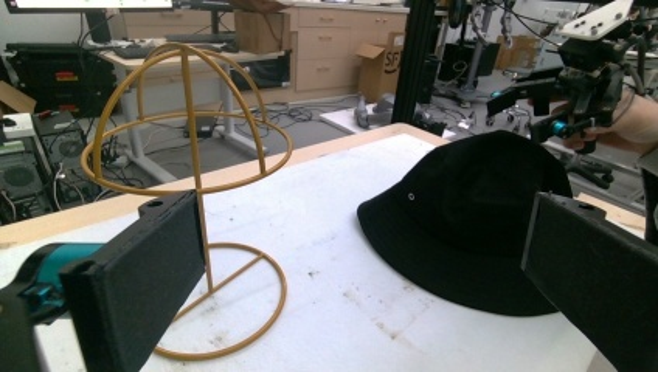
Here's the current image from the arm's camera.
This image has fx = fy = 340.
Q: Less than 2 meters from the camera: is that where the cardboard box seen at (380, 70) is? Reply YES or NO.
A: NO
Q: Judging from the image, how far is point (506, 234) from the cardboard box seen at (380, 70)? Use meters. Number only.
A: 2.76
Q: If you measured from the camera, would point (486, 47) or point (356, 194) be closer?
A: point (356, 194)
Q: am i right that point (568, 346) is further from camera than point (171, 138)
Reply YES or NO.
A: NO
